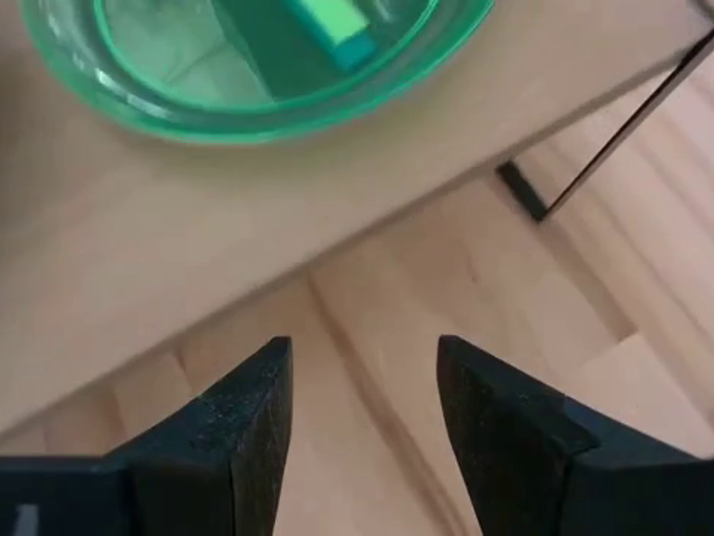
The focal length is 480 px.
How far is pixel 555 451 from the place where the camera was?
64mm

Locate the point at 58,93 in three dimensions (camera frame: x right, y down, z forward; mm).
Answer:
(-99, -58, 154)

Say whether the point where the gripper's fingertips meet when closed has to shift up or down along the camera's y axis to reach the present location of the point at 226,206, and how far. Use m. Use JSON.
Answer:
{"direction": "up", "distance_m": 0.037}

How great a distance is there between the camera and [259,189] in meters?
0.141

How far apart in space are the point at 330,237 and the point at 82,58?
93 mm

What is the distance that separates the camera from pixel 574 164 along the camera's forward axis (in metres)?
0.289

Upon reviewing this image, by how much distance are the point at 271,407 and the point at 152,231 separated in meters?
0.084

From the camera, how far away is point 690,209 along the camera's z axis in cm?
27.9

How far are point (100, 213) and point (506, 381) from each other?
124 millimetres

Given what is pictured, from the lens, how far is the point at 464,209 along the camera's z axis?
0.936 ft

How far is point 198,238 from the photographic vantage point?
5.42 inches

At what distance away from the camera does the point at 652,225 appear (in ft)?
0.911

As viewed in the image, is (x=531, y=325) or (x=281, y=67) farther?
(x=531, y=325)

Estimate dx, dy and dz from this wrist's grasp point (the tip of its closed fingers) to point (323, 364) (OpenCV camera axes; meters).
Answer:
(-0.022, 0.034, 0.156)

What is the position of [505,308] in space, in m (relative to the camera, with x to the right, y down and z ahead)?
(0.080, 0.022, 0.269)

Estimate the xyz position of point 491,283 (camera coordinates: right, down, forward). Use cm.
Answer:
(7.4, 0.9, 27.3)

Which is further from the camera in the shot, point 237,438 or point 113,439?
point 113,439

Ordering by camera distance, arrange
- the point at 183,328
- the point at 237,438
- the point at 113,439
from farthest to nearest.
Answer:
the point at 113,439
the point at 183,328
the point at 237,438

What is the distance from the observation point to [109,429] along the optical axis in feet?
0.857

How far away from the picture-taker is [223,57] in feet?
0.491

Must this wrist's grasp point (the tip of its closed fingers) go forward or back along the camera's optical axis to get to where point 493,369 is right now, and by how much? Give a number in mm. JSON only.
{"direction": "back", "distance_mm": 22}

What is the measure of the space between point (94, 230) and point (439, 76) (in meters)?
0.114

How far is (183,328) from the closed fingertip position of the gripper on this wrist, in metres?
0.056

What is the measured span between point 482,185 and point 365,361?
123mm

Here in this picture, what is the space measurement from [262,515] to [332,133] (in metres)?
0.106

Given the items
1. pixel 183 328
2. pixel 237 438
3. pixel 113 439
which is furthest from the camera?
pixel 113 439
